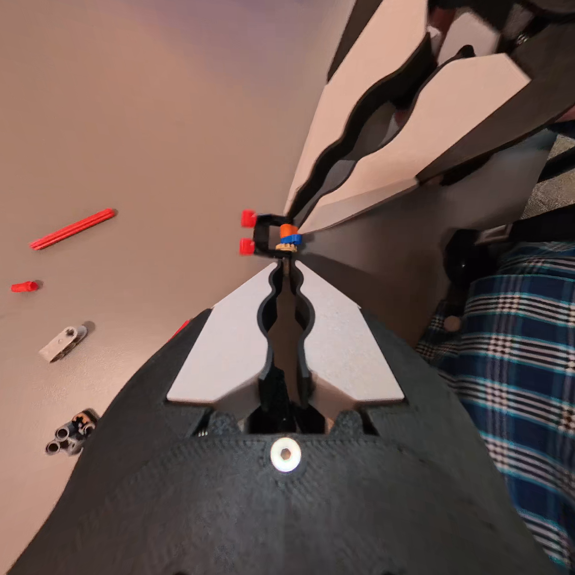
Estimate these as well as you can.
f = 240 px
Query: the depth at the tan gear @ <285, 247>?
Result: In this image, the depth of the tan gear @ <285, 247> is roughly 14cm.
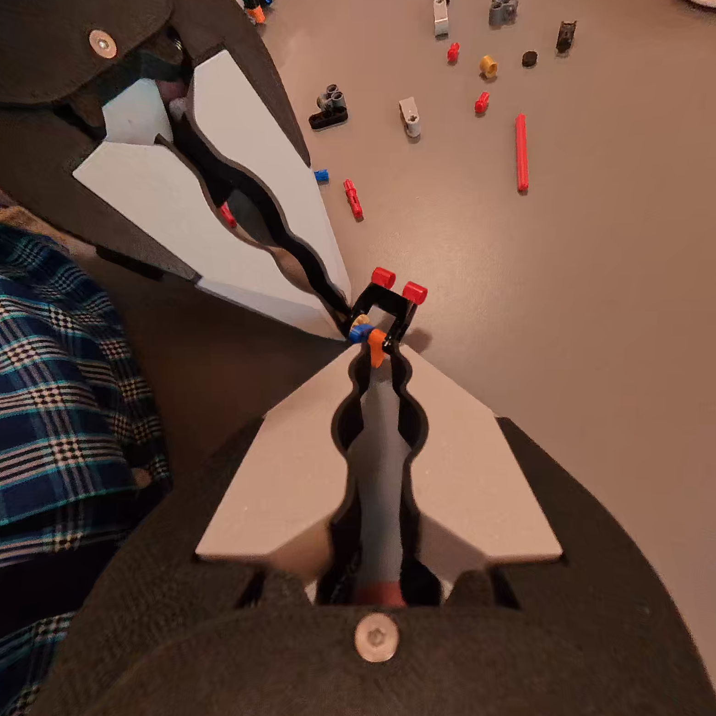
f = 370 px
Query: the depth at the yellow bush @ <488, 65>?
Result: In this image, the depth of the yellow bush @ <488, 65> is roughly 21cm.
